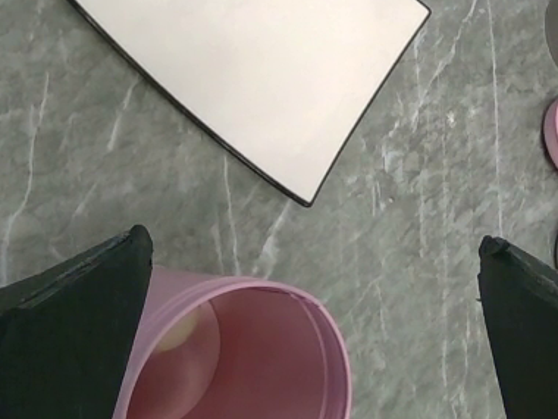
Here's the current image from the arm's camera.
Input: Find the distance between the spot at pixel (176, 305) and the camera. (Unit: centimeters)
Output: 23.7cm
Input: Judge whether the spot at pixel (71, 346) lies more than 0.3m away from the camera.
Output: no
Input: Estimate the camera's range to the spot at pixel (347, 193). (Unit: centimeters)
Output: 45.9cm
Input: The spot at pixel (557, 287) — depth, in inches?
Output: 4.0in
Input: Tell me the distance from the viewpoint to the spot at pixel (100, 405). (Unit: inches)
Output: 5.0in
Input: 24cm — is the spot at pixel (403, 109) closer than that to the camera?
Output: no
